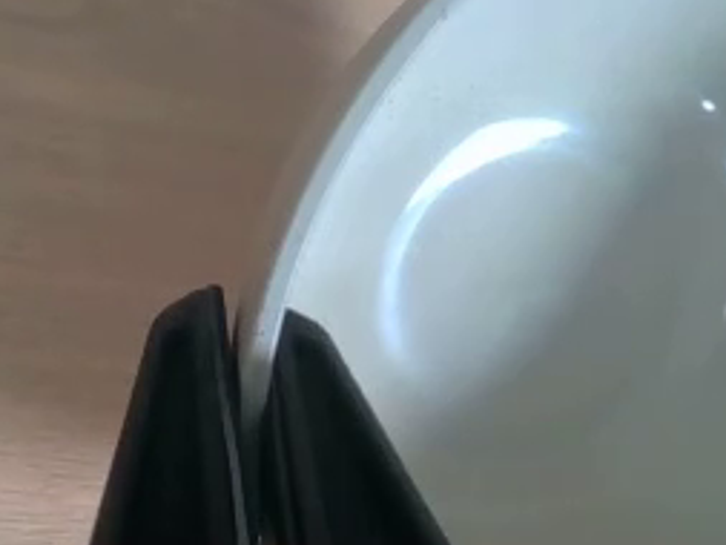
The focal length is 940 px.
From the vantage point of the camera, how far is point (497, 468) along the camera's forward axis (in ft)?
0.60

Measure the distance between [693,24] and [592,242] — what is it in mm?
40

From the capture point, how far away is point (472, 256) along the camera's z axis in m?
0.17

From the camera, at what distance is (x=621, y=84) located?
167 millimetres

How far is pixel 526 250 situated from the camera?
0.18m

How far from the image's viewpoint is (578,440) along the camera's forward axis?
0.19 m

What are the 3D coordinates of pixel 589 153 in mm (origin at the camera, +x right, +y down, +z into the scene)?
(37, -20, 175)

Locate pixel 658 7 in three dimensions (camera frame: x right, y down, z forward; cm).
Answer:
(4.3, -3.9, 15.7)

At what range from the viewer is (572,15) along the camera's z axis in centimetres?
15.1

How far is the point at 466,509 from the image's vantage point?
0.18m

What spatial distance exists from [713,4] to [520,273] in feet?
0.17

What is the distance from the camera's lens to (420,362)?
17.1 centimetres

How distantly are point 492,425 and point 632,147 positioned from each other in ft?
0.18

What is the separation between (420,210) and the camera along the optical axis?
0.16 meters

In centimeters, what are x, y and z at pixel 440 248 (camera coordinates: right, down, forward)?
(1.2, -0.4, 16.8)

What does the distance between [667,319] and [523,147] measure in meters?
0.05
